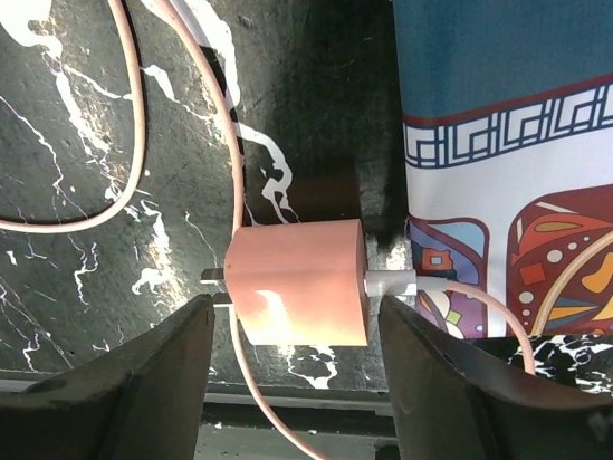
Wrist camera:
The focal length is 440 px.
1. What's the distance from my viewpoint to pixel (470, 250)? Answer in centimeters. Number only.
13.5
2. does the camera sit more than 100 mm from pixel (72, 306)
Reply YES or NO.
YES
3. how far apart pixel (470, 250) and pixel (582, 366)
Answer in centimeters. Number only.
9.3
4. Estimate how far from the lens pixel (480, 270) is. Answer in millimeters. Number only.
139
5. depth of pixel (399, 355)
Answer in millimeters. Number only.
116
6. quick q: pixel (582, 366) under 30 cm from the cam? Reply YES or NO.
YES
